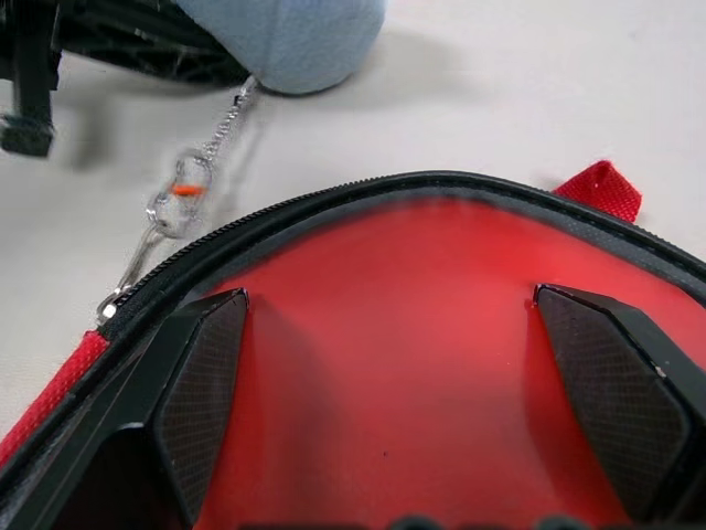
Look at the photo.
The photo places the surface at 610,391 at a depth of 73 mm.
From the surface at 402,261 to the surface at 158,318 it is 60 mm.
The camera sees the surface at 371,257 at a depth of 111 mm.
